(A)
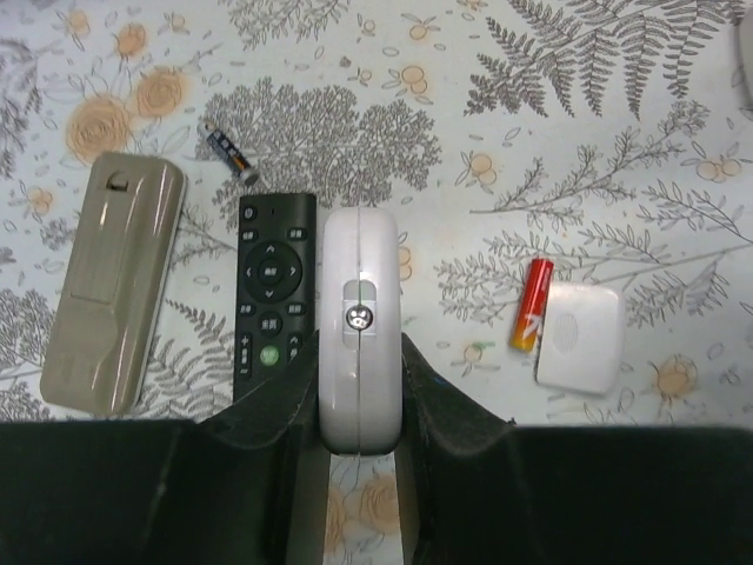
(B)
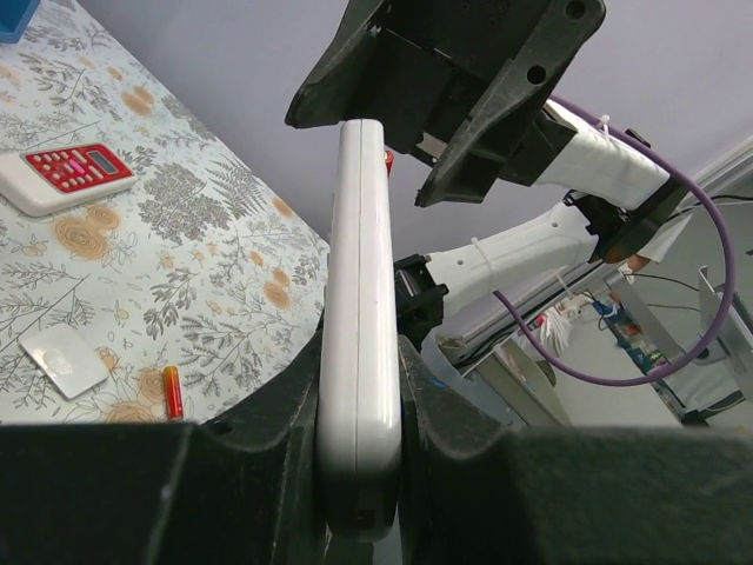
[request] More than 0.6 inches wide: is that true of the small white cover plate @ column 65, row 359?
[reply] yep
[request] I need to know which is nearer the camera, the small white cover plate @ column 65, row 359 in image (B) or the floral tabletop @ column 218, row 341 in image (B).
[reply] the small white cover plate
